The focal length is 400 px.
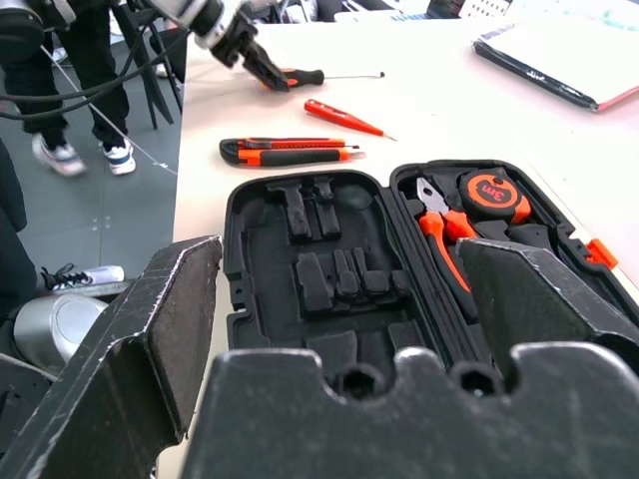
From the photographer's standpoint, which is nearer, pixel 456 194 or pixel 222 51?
pixel 456 194

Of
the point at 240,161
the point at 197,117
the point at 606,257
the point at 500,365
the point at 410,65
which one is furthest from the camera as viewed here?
the point at 410,65

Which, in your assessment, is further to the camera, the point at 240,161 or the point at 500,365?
the point at 240,161

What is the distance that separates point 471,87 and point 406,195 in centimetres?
30.8

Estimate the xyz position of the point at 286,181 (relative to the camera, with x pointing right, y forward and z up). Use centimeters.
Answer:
(-2.9, 38.0, 5.2)

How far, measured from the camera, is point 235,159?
0.42 meters

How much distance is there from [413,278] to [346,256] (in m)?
0.06

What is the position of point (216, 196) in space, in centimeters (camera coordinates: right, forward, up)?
(-10.0, 39.8, 3.9)

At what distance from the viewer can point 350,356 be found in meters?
0.26

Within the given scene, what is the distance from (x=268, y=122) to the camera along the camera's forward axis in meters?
0.49

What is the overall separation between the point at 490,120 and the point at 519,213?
213 millimetres

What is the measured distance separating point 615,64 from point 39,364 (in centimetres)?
85.5

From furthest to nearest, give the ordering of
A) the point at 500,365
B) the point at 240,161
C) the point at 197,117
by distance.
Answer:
the point at 197,117 → the point at 240,161 → the point at 500,365

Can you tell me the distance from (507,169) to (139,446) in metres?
0.42

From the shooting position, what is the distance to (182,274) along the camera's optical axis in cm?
7.4

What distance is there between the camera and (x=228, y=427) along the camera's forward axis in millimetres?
45

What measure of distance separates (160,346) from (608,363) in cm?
6.3

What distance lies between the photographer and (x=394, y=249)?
0.32m

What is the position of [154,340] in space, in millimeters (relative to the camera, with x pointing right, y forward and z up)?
(-25, 60, -16)

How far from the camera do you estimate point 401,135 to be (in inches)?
19.18

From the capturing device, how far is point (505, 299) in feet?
0.26

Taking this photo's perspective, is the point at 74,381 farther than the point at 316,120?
No

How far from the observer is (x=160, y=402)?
6.5 cm
